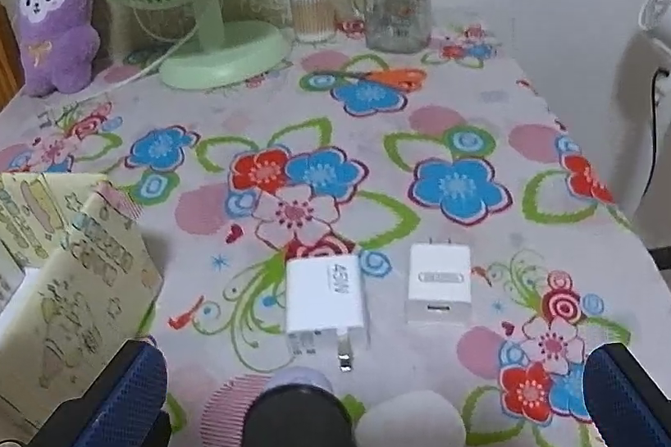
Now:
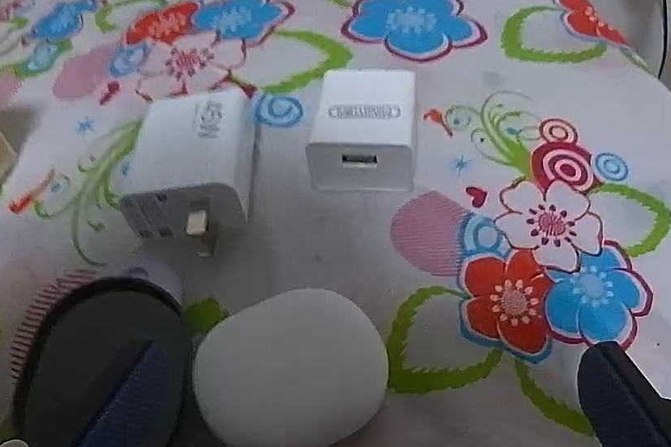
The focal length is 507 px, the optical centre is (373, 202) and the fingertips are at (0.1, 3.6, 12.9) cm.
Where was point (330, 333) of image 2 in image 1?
[434, 415]
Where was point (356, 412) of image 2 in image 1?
out of view
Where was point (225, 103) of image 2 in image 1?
[348, 266]
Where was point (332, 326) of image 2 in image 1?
[435, 411]
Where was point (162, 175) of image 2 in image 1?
[314, 318]
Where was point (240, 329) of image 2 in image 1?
[383, 414]
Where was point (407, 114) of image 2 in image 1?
[467, 279]
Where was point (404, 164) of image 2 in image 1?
[465, 310]
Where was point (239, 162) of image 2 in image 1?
[362, 308]
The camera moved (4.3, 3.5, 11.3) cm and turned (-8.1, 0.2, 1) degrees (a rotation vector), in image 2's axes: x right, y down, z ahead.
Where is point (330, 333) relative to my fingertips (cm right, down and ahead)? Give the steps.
Same point in image 1: (434, 415)
Lens distortion: too large to triangulate
Depth by eye: about 13.6 cm
Right of the camera = (x - centre x) * depth / focal length = (330 - 373) * 13.6 / 507 = -1.2 cm
Down from the camera = (y - centre y) * depth / focal length = (333 - 202) * 13.6 / 507 = 3.5 cm
From the fingertips = (right, down, depth) - fingertips = (-1.2, 3.5, 13.6) - (0.1, 3.6, 12.9) = (-1.3, -0.1, 0.7) cm
Between the fingers? maybe
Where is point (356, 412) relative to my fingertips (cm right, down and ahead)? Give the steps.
Same point in image 1: out of view, so can't triangulate
Depth by eye: about 12.6 cm
Right of the camera: about -0.4 cm
Down from the camera: about 5.6 cm
From the fingertips = (right, down, depth) - fingertips = (-0.4, 5.6, 12.6) - (0.1, 3.6, 12.9) = (-0.5, 2.0, -0.3) cm
Between the fingers? maybe
